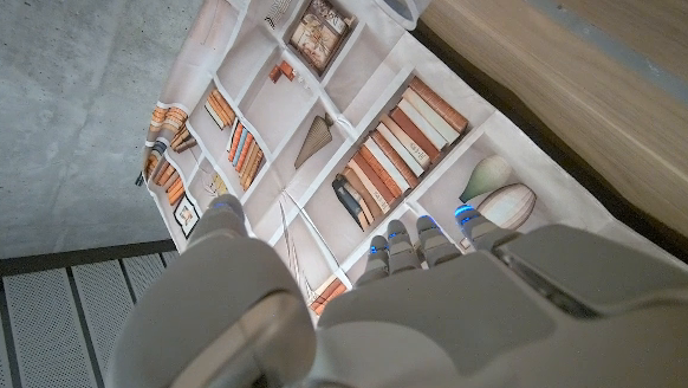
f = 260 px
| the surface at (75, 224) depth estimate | 111.0 cm |
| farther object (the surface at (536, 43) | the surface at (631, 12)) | the surface at (536, 43) |
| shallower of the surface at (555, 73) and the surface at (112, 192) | the surface at (555, 73) |
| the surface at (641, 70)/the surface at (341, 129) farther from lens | the surface at (341, 129) |
